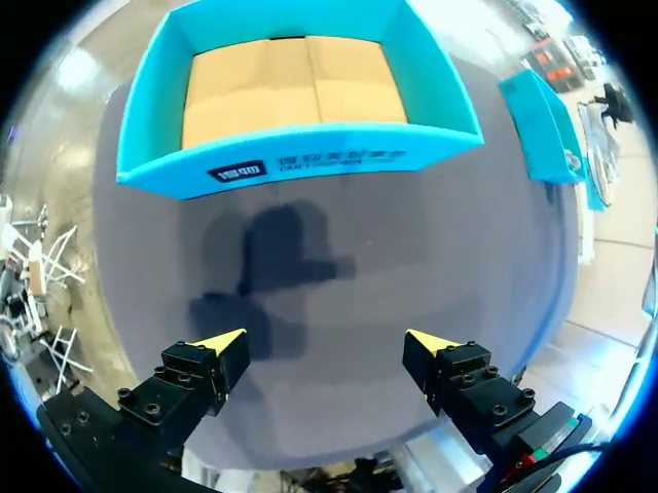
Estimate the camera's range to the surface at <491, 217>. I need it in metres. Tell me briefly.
Close to 0.346 metres.

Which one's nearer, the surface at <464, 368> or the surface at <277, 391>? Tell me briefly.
It looks like the surface at <464, 368> is nearer.

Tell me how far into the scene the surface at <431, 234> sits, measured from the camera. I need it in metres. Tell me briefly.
I'd estimate 0.322 metres.

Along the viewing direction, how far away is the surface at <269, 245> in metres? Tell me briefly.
0.283 metres.

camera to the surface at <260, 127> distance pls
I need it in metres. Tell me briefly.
That's 0.261 metres.

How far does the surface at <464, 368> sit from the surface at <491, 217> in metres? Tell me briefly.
0.418 metres or so.

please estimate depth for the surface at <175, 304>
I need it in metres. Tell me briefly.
Close to 0.266 metres.

